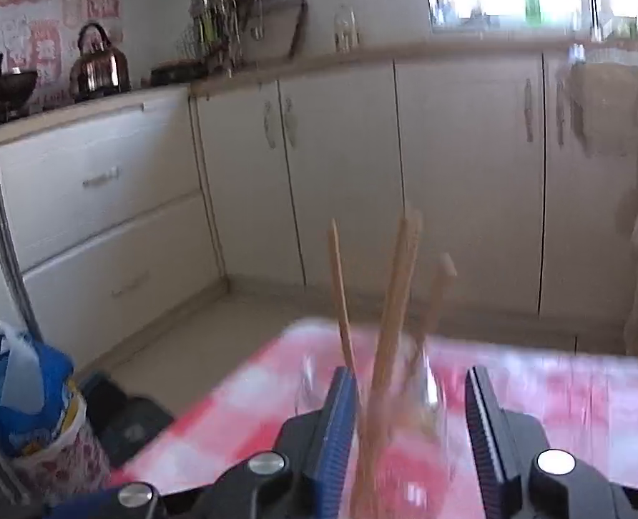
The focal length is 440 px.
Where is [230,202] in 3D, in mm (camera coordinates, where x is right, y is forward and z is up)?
(-311, 1505, 194)

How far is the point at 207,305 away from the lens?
1.597m

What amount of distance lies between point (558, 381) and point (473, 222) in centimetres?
79.1

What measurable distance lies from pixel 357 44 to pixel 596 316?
126.3 centimetres

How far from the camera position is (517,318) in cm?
110.4

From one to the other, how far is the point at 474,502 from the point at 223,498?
242mm

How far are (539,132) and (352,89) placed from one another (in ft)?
1.638

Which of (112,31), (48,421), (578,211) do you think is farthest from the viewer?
(112,31)

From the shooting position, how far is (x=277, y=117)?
4.170 feet

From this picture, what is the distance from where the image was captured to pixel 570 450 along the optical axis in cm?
25.9

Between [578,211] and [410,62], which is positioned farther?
[410,62]

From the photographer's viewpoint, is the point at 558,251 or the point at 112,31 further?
the point at 112,31

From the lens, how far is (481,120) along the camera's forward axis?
96.0 cm

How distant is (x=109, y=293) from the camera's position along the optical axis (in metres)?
1.238

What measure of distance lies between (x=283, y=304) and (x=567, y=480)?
1470 mm

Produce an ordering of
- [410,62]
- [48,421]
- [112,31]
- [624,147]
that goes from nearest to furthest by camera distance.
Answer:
1. [48,421]
2. [624,147]
3. [410,62]
4. [112,31]

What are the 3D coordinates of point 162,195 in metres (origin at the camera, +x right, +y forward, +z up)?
(-0.527, 1.389, 0.211)

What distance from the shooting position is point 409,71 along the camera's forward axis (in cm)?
101.4

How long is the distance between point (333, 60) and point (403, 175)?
1.213 feet

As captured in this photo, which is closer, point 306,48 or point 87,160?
point 87,160

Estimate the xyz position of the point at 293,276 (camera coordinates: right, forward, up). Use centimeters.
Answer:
(-8.6, 147.9, -5.7)

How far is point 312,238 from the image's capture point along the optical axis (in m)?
1.374

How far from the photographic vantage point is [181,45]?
1.844 metres
